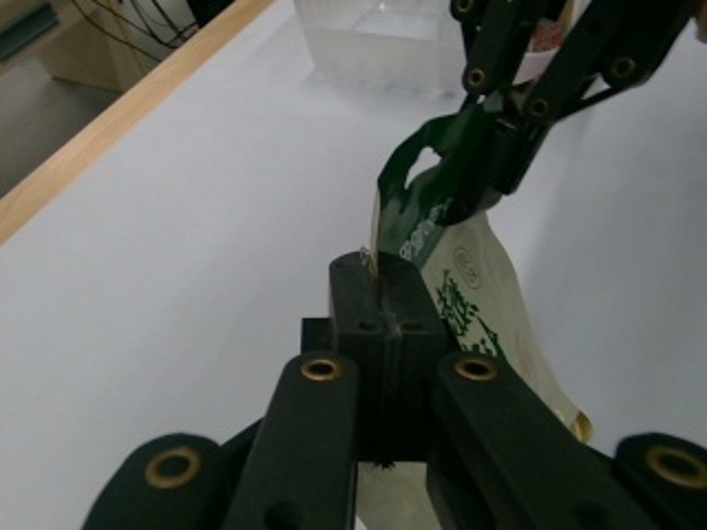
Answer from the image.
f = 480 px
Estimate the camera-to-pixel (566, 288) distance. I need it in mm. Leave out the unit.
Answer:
276
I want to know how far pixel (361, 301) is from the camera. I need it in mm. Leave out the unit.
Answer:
90
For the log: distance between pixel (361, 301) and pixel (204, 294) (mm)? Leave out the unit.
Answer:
236
